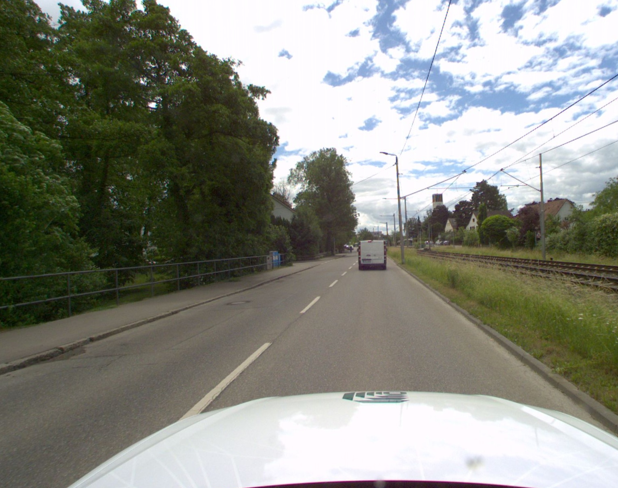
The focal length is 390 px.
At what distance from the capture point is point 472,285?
9544 millimetres

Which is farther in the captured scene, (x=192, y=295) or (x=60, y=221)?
(x=192, y=295)

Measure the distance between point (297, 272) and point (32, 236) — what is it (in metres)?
18.4

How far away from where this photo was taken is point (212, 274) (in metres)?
22.3

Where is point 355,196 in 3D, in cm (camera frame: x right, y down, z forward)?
(898, -850, 7138)

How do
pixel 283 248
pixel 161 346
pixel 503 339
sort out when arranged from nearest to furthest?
pixel 503 339
pixel 161 346
pixel 283 248

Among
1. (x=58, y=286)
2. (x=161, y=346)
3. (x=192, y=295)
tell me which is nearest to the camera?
(x=161, y=346)

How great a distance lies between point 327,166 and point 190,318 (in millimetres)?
61511

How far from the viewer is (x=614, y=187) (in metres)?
53.2

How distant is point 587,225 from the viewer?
34.8m

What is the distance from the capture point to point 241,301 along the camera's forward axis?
41.7 ft

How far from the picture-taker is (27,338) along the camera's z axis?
331 inches

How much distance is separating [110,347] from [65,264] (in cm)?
572

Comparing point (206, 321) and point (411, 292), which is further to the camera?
point (411, 292)

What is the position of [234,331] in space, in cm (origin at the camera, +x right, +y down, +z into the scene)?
(-138, 168, 802)

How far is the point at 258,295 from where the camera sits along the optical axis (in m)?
14.3

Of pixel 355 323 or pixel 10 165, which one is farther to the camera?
pixel 10 165

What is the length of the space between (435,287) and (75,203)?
36.8 ft

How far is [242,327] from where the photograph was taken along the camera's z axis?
8.14 m

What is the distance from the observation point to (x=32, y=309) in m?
10.6

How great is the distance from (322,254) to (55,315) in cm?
4947

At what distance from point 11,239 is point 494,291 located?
436 inches

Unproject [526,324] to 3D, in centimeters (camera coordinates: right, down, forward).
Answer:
(377, 137, 628)
